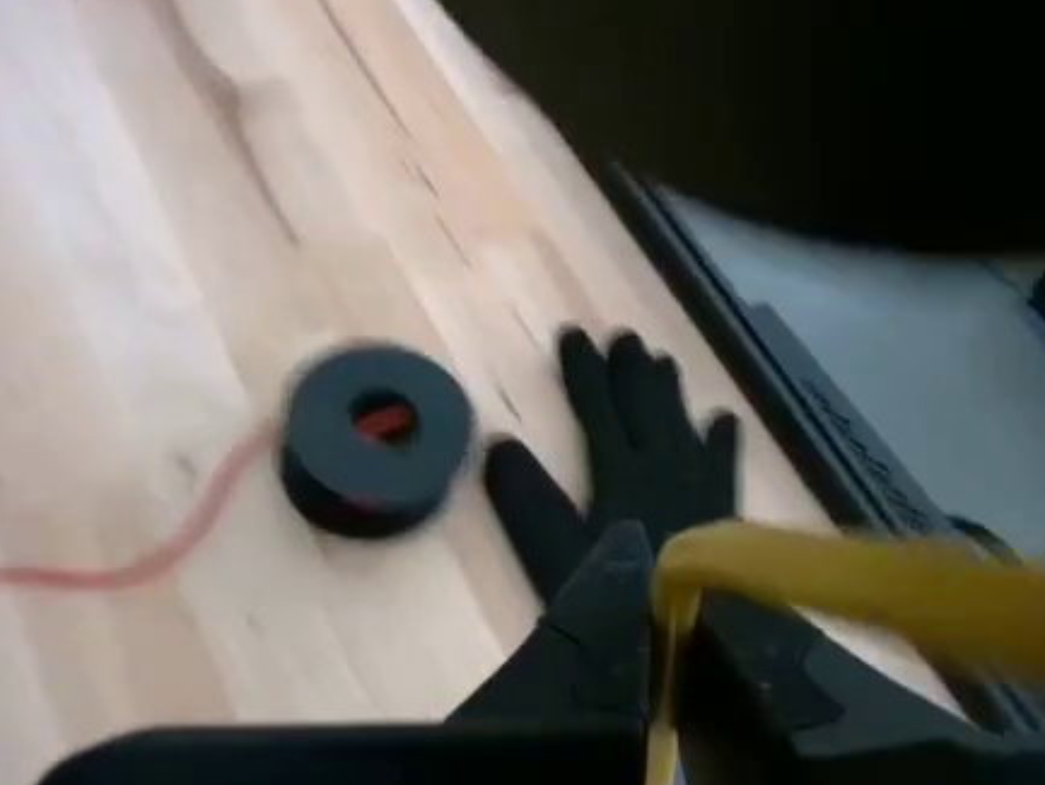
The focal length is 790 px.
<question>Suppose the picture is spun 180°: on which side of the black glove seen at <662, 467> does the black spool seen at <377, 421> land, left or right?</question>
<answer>right</answer>
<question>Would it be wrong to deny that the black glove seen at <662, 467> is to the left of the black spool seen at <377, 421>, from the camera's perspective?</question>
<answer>no</answer>
